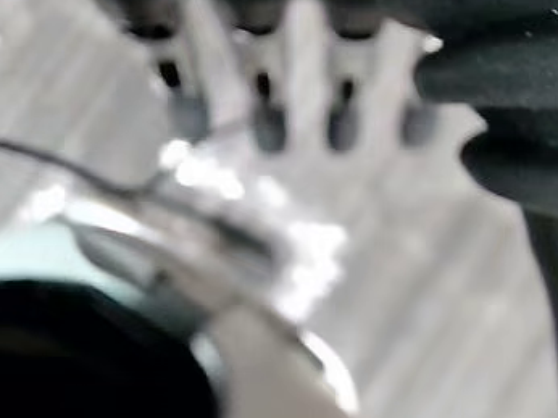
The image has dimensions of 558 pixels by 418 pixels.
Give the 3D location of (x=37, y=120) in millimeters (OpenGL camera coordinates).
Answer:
(-284, 103, -589)

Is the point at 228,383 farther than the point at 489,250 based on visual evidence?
No

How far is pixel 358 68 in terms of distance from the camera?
164 millimetres

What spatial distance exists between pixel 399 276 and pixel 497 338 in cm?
16.1

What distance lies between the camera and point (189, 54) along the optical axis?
0.141 meters

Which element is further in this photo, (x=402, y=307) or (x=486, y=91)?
(x=402, y=307)

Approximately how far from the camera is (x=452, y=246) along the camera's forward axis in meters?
0.623

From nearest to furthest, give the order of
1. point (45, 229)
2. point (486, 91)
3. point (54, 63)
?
point (486, 91)
point (45, 229)
point (54, 63)

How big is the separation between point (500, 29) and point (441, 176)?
59.1 centimetres

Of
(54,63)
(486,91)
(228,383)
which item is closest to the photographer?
(486,91)

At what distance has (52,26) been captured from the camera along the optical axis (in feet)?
1.945

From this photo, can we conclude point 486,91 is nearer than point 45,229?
Yes

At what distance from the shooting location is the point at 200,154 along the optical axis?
23.28 inches

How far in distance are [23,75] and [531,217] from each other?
63.1 centimetres

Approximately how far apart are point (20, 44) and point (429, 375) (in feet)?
2.119

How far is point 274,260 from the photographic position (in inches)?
23.57

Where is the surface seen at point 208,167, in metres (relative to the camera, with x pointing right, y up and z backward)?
(-0.084, 0.049, -0.591)

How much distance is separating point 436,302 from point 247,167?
29.8 centimetres

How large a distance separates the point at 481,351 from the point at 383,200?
240 millimetres

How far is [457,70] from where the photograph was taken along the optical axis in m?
0.067

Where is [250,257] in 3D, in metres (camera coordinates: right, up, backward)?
(-0.034, -0.061, -0.596)

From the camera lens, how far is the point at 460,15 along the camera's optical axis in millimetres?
65

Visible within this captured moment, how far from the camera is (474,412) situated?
0.630 m
